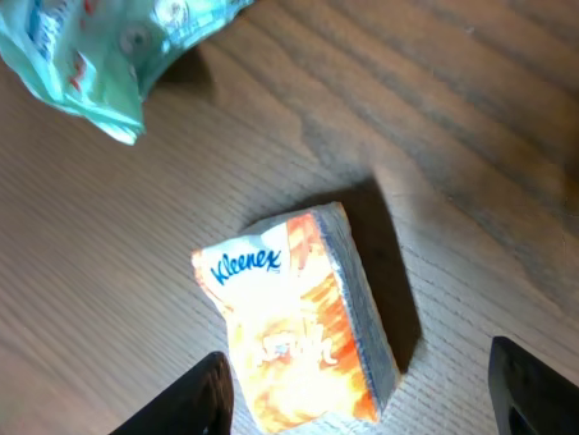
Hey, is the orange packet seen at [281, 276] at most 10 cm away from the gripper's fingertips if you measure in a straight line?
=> Yes.
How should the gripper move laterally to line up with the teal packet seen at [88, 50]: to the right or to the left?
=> left
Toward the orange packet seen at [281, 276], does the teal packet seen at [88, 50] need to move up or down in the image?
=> down
